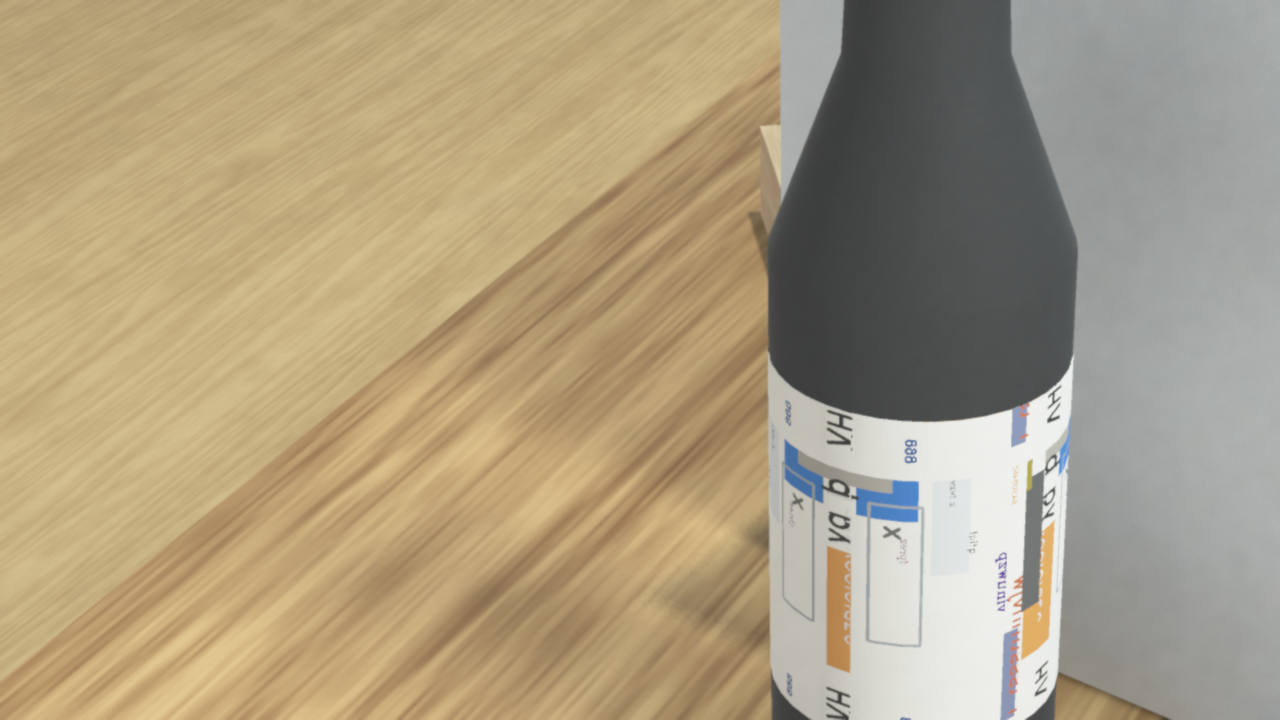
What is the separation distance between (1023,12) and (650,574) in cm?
18.5

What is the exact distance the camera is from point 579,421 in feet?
2.513

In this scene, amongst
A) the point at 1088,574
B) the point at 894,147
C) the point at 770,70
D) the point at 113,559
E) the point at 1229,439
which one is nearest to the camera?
the point at 894,147

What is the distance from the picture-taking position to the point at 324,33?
8.711 feet

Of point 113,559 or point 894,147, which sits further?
point 113,559

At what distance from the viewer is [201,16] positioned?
2.704 m

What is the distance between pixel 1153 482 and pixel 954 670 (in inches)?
3.26

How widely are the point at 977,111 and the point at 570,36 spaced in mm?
2136

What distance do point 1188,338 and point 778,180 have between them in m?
0.255

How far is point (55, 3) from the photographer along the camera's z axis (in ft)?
9.010

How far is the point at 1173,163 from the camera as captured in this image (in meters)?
0.576

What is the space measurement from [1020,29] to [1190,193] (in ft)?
0.164

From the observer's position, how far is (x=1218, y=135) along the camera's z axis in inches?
22.29

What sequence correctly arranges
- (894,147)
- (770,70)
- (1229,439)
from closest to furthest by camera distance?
1. (894,147)
2. (1229,439)
3. (770,70)

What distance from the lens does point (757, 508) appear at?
72.3 centimetres

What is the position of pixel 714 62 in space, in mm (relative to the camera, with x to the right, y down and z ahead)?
(68, -272, 2563)

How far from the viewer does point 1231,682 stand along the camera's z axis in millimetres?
619

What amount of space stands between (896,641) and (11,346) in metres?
1.644

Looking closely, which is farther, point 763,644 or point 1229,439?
point 763,644

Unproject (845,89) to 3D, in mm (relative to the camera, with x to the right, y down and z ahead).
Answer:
(38, -50, 521)

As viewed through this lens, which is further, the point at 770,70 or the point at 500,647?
the point at 770,70

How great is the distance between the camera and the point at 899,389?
1.725 feet

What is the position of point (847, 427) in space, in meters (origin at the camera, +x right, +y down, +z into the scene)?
(0.040, 0.013, 0.534)
